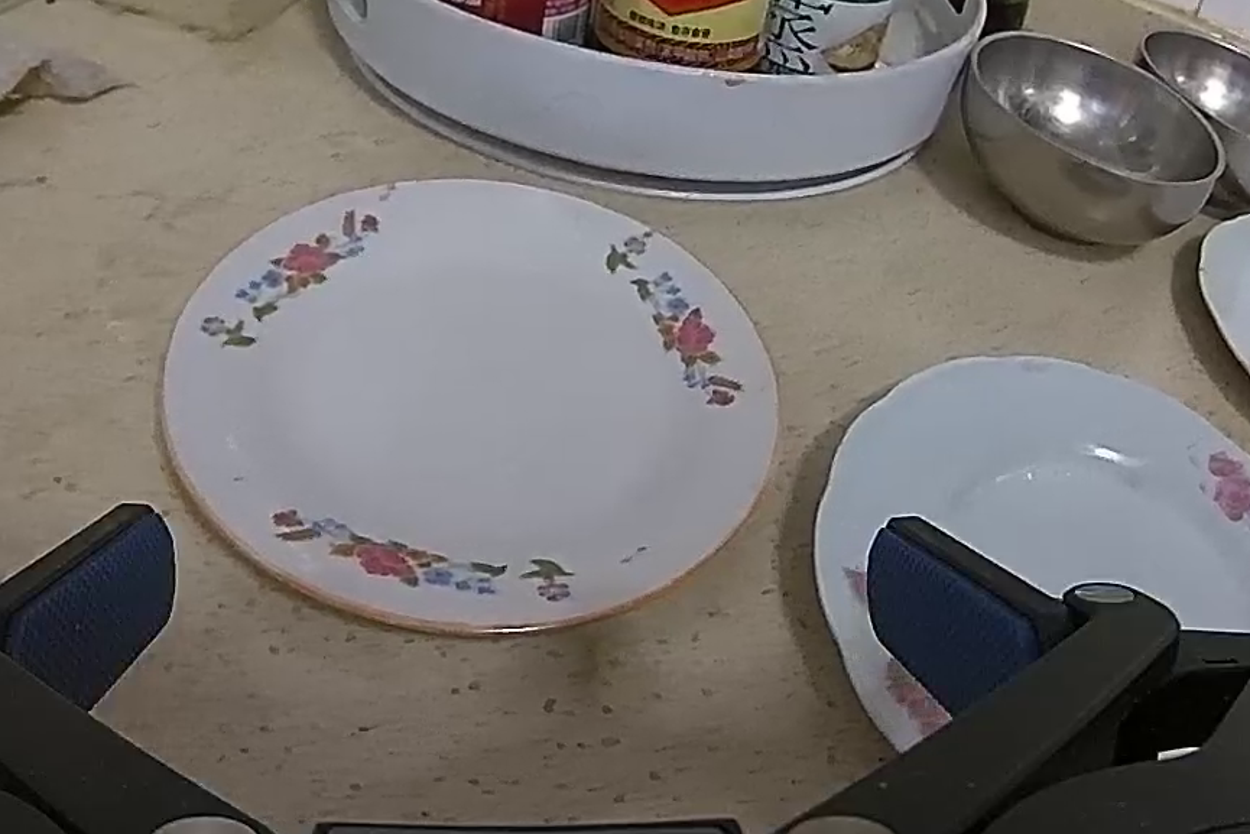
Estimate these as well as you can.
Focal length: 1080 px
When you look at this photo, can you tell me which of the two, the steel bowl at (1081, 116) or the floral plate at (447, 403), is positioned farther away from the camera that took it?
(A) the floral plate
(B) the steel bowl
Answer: (B)
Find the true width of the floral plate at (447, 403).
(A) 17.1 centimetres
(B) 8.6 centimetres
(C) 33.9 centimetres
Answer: (A)
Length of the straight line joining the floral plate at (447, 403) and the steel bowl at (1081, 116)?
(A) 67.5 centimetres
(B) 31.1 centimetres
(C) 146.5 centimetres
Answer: (B)
